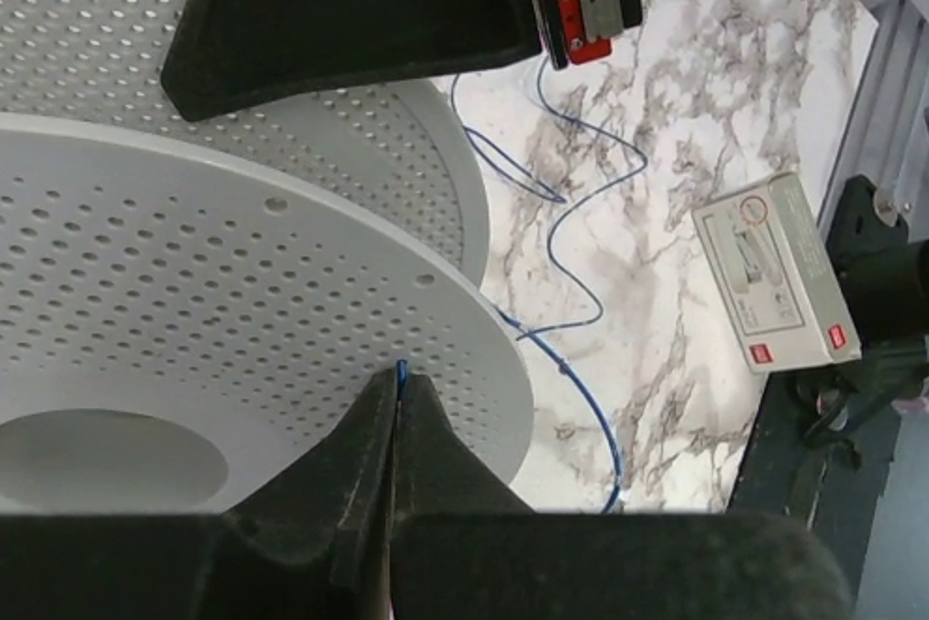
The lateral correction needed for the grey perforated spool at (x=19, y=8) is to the left.
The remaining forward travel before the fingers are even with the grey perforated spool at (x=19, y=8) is 5.5 cm.
